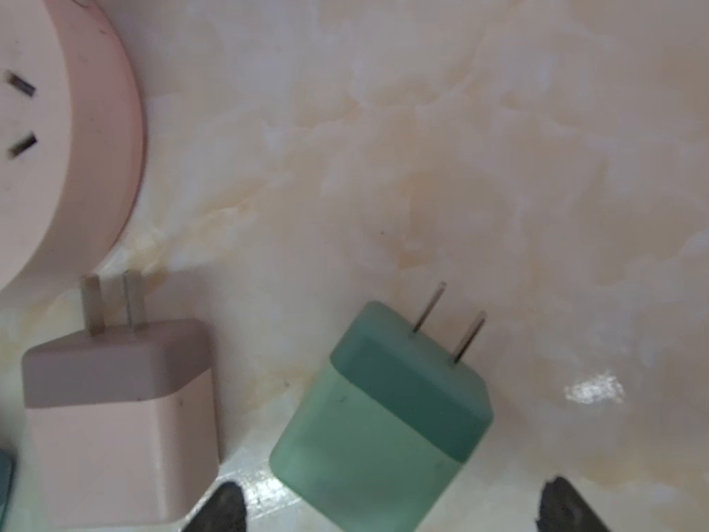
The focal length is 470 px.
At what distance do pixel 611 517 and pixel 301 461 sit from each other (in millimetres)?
91

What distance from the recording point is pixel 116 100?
0.429 ft

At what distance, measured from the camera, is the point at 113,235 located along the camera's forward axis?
0.473 ft

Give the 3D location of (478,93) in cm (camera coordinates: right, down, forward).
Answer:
(3.5, -4.5, 12.7)

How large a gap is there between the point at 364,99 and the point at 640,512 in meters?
0.136

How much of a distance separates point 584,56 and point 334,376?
4.09 inches

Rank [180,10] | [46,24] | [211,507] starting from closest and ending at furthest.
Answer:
[211,507]
[46,24]
[180,10]

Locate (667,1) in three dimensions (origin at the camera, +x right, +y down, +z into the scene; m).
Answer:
(0.084, -0.067, 0.116)

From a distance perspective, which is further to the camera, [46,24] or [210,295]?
[210,295]

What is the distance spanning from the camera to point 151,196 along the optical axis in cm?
14.5

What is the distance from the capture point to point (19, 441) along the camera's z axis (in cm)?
16.1

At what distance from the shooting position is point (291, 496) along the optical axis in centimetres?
14.8

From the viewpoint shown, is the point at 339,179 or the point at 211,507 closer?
the point at 211,507

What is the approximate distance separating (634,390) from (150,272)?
0.146 m

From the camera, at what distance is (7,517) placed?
16.4 centimetres

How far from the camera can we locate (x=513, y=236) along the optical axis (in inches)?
5.09

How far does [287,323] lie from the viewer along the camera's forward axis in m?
0.143

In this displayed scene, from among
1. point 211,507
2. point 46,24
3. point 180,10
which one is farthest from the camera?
point 180,10

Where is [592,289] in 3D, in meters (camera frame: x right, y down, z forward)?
(0.067, 0.006, 0.127)

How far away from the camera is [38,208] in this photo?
0.120m

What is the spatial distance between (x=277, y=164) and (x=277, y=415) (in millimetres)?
70

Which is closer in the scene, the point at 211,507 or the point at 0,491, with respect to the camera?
the point at 211,507

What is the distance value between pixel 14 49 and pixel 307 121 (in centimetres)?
7.1
